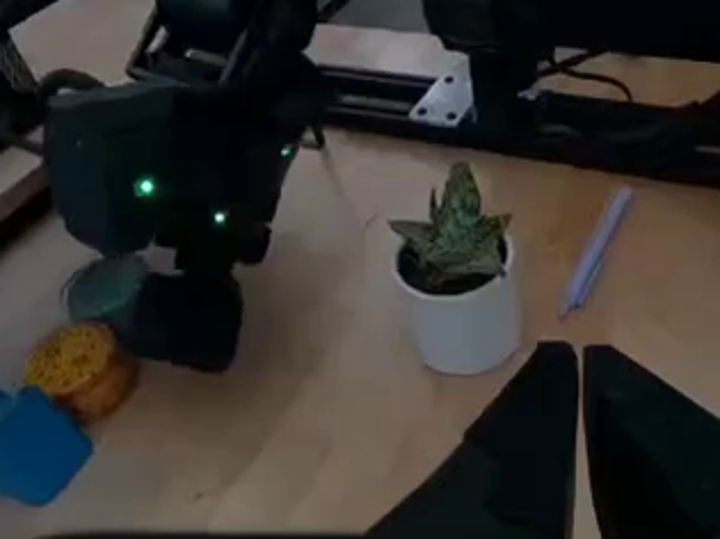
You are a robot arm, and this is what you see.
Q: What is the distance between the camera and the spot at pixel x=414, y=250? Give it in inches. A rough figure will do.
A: Approximately 18in.
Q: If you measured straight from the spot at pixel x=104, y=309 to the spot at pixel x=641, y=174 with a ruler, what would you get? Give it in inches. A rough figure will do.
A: That's roughly 16in.
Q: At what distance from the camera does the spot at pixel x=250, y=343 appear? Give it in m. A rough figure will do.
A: I'd estimate 0.54m.
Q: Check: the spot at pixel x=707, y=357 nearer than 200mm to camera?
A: no
